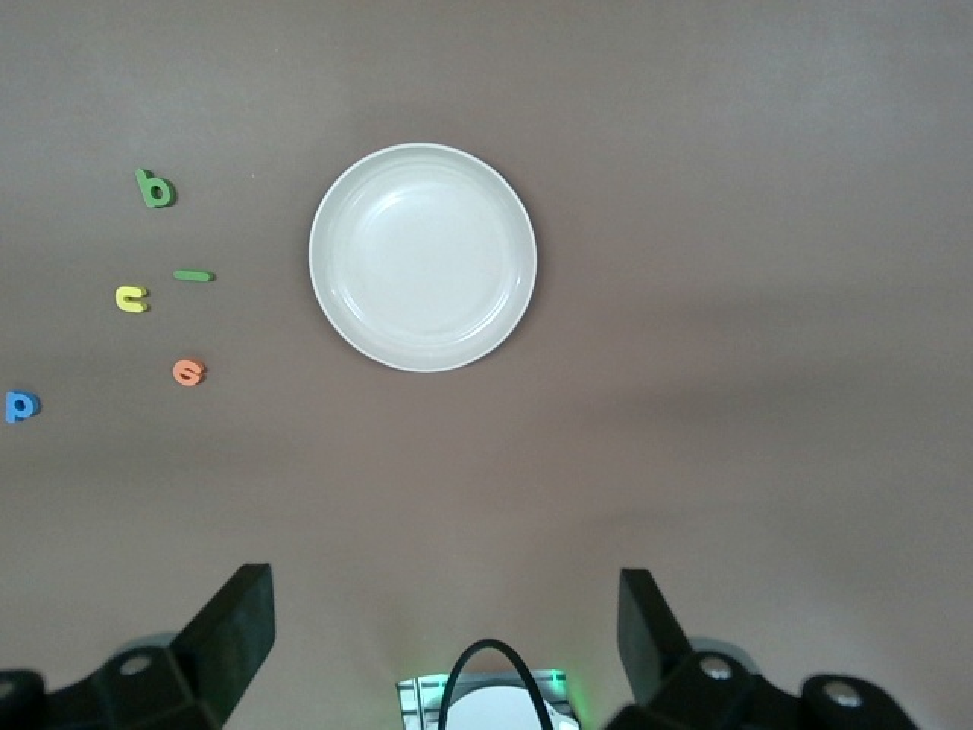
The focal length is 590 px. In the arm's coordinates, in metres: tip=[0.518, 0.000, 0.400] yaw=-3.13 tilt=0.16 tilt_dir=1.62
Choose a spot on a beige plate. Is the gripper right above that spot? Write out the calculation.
Beige plate: pixel (423, 256)
Going straight down, the gripper lands at: (471, 313)
Gap right in the picture ≈ -0.042 m
Gap up in the picture ≈ 0.054 m
Picture right, in the arm's axes = (cos(yaw), sin(yaw)) = (cos(-3.13), sin(-3.13)) = (-1.000, -0.012)
Picture up, in the arm's axes = (-sin(yaw), cos(yaw)) = (0.012, -1.000)
Move = gap right * picture right + gap up * picture up = -0.042 * (-1.000, -0.012) + 0.054 * (0.012, -1.000) = (0.043, -0.053) m
Goal = tip + move = (0.518, 0.000) + (0.043, -0.053) = (0.561, -0.053) m
Distance to move = sqrt(0.043^2 + (-0.053)^2) = 0.068 m
Lined up (within 0.02 m)? 0.068 >= 0.02, so no
